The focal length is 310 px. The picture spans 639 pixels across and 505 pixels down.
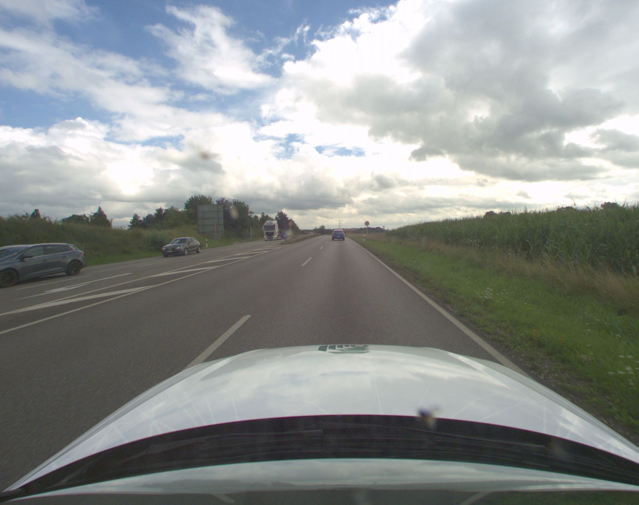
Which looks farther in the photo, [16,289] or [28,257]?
[28,257]

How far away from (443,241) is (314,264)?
10.8 meters

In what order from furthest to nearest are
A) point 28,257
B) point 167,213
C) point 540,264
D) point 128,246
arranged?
point 167,213
point 128,246
point 28,257
point 540,264

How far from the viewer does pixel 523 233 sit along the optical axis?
40.3 ft

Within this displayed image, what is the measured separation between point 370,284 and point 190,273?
7076 millimetres

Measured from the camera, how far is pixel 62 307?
7211 millimetres

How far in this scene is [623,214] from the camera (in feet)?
34.7

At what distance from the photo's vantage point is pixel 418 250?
2015 centimetres

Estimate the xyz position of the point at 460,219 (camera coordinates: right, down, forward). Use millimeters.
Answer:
(10739, -2517, 22569)

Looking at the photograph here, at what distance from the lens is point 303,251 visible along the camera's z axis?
22297 mm

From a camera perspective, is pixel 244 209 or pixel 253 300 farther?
pixel 244 209

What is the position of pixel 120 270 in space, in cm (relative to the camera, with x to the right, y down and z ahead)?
(-923, 79, 1517)

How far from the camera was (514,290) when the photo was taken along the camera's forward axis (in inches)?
313

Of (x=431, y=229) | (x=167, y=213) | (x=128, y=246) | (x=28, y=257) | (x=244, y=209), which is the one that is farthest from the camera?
(x=244, y=209)

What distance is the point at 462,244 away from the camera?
1721 cm

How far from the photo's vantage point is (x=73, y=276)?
550 inches

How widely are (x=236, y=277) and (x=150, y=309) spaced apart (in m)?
4.07

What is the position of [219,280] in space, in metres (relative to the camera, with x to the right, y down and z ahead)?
(-3.07, 0.83, 9.90)

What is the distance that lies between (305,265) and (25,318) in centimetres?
889

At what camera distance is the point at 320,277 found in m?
10.2

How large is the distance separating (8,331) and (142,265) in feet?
41.0

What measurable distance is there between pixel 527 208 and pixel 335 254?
1179 cm

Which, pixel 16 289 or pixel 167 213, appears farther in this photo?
pixel 167 213
